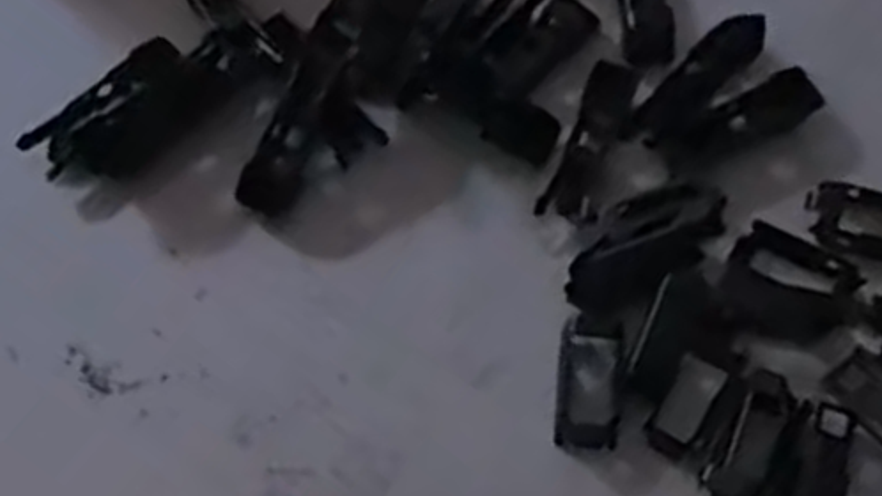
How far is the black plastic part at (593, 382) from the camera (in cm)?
43.0
